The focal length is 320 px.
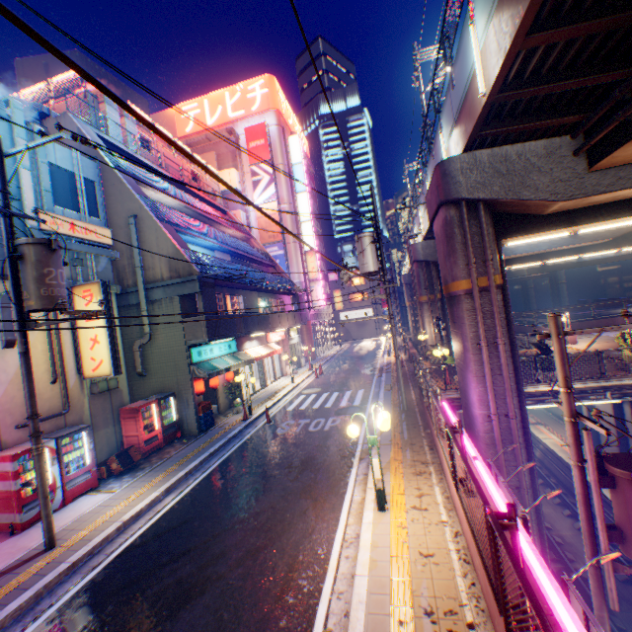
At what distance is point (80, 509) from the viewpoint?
9211mm

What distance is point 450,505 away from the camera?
22.6 ft

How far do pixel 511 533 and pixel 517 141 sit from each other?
40.2 feet

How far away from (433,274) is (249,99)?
30.0 m

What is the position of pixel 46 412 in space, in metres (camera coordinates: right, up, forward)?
(-8.71, -3.12, 10.23)

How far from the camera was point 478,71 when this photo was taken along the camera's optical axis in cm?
786

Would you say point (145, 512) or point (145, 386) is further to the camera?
point (145, 386)

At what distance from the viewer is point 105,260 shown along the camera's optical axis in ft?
43.3

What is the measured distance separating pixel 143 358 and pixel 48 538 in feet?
28.6

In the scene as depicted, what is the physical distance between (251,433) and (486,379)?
10.0 metres

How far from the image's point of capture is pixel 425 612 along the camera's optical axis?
461 cm

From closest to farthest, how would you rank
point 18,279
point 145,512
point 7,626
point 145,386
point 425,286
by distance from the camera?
point 7,626
point 18,279
point 145,512
point 145,386
point 425,286

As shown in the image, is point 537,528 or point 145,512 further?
point 537,528

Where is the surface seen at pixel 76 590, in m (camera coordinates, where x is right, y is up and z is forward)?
(-4.81, -5.50, 6.34)

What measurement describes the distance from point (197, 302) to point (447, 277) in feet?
39.4

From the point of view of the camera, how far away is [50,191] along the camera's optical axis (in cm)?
1117

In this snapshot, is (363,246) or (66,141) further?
(66,141)

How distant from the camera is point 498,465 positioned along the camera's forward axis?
36.5ft

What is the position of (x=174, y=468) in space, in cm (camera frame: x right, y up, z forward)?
(-499, -538, 1113)

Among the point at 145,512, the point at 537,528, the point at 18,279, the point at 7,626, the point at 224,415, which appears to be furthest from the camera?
the point at 224,415

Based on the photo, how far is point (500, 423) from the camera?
1108cm

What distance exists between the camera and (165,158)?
24.9 metres

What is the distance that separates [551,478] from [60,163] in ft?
97.8
